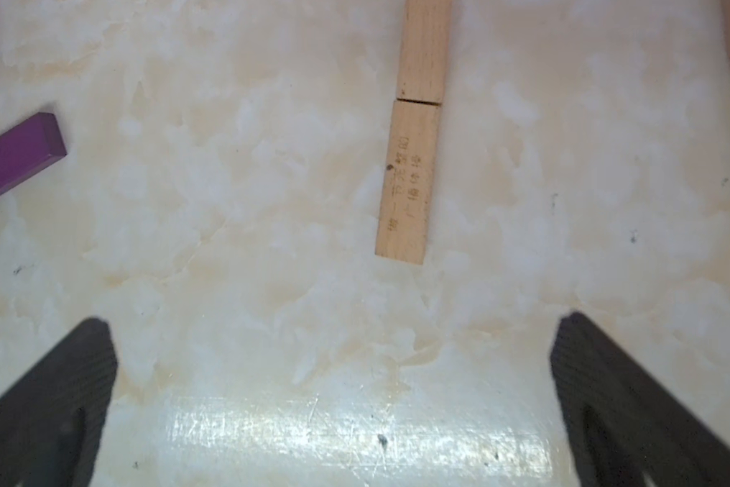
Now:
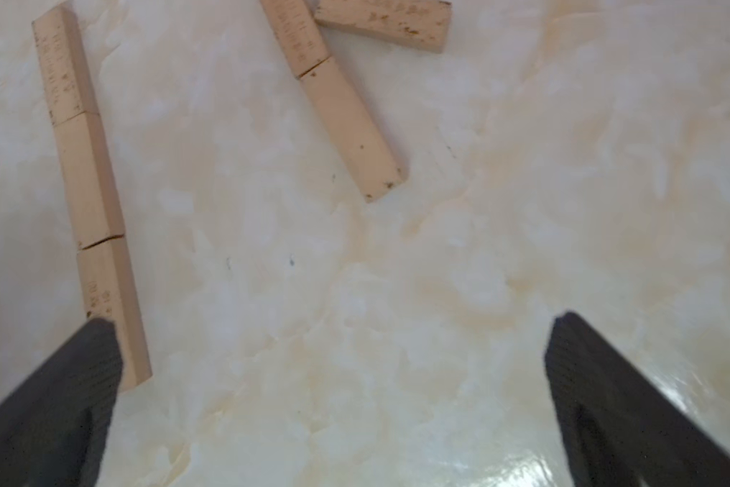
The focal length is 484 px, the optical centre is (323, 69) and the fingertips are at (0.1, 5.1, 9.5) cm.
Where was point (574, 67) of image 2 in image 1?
out of view
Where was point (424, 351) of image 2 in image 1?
out of view
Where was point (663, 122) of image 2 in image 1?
out of view
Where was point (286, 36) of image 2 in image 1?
out of view
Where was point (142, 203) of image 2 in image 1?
[473, 85]
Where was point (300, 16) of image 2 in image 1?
out of view
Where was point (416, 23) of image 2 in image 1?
out of view
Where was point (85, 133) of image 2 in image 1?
out of view
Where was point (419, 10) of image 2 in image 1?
out of view
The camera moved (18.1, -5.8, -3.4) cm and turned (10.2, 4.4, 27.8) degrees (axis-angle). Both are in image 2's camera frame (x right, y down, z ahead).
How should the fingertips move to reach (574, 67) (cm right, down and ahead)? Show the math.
In image 1: out of view, so can't triangulate
Depth by eye ≈ 25.9 cm
Right of the camera = (x - centre x) * depth / focal length = (574 - 323) * 25.9 / 484 = 13.4 cm
Down from the camera = (y - centre y) * depth / focal length = (67 - 69) * 25.9 / 484 = -0.1 cm
Offset = (right, down, depth) - fingertips = (13.4, -0.1, 25.9) - (0.1, 5.1, 9.5) = (13.3, -5.2, 16.4) cm
Is that point where the fingertips would close? no
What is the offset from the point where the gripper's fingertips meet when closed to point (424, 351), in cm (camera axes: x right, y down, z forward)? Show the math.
In image 1: out of view, so can't triangulate
Depth by eye ≈ 24.7 cm
Right of the camera ≈ 5.1 cm
Down from the camera ≈ 13.4 cm
Offset = (right, down, depth) - fingertips = (5.1, 13.4, 24.7) - (0.1, 5.1, 9.5) = (5.0, 8.3, 15.2) cm
Is that point where the fingertips would close? no
